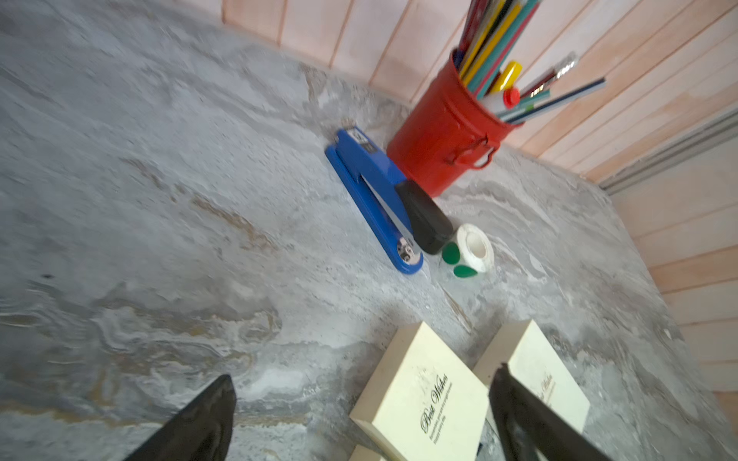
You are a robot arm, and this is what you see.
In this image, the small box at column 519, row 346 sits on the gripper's right.
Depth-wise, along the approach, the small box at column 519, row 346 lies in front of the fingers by 4 inches.
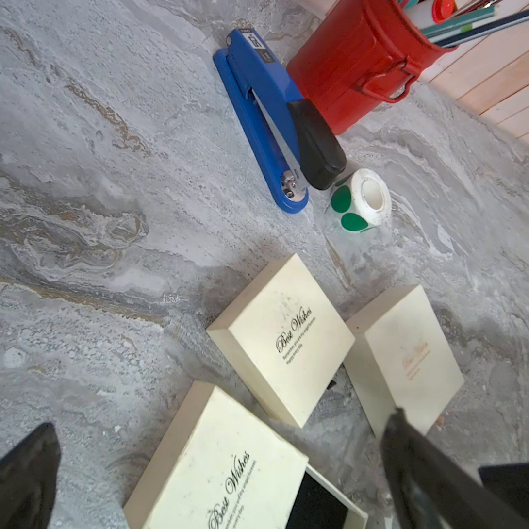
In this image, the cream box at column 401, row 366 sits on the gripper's right.
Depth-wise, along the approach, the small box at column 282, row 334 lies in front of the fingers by 4 inches.
